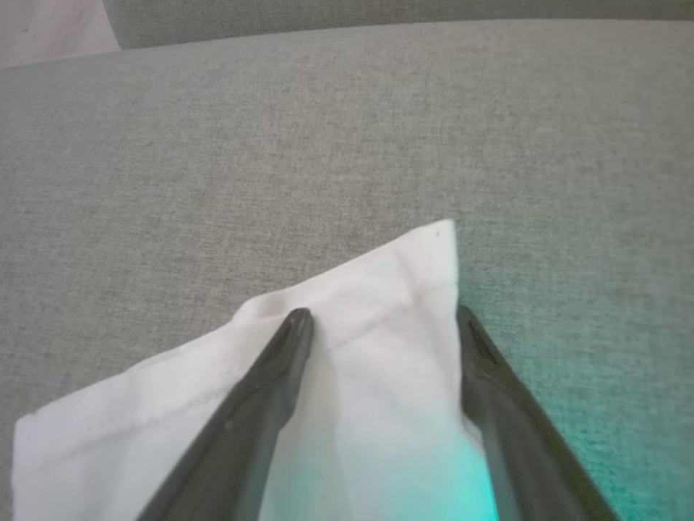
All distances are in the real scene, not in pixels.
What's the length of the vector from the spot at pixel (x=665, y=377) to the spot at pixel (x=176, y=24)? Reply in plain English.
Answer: Approximately 380mm.
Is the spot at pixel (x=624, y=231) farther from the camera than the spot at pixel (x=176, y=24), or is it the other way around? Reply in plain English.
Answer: The spot at pixel (x=176, y=24), it's more distant.
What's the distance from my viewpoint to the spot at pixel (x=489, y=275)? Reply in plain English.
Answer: The camera is 92mm from the spot at pixel (x=489, y=275).
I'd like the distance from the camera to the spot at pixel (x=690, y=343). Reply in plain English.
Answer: About 75mm.
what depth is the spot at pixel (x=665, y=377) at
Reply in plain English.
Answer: Its depth is about 73mm.
